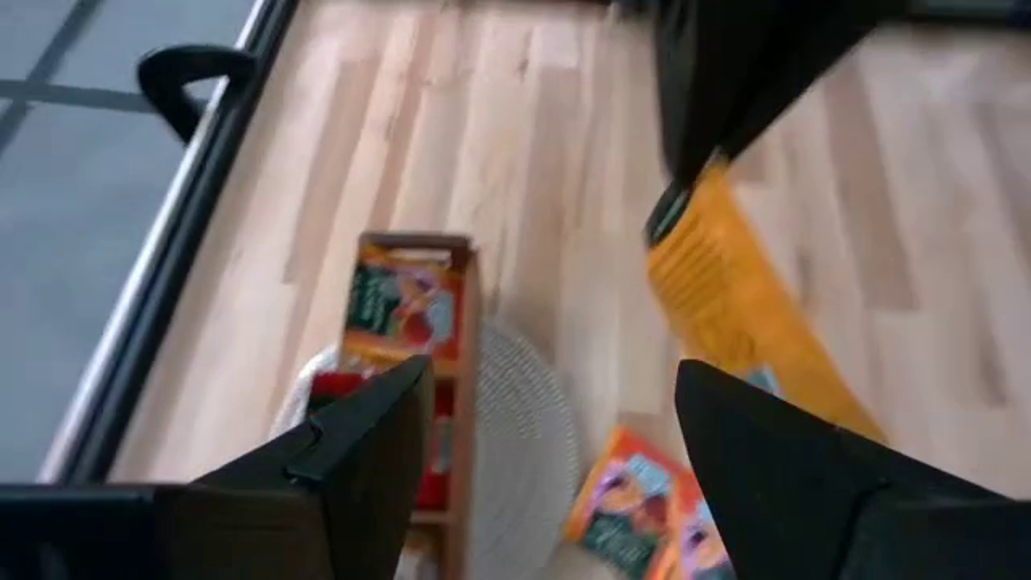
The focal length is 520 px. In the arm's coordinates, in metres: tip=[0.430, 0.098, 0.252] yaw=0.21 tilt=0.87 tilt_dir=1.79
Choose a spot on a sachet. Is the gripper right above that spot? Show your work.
Sachet: at (741, 306)
Where the gripper would land: (545, 520)
Offset right in the image: about 0.042 m
Offset up in the image: about 0.021 m
Image right, in the arm's axes = (cos(yaw), sin(yaw)) = (cos(0.21), sin(0.21)) = (0.978, 0.208)
Image up, in the arm's axes = (-sin(yaw), cos(yaw)) = (-0.208, 0.978)
Move = offset right * image right + offset up * image up = 0.042 * (0.978, 0.208) + 0.021 * (-0.208, 0.978) = (0.037, 0.029) m
Target = tip + move = (0.430, 0.098) + (0.037, 0.029) = (0.467, 0.127) m
Distance to move = sqrt(0.037^2 + 0.029^2) = 0.047 m
Lined up (within 0.02 m)? 0.047 >= 0.02, so no
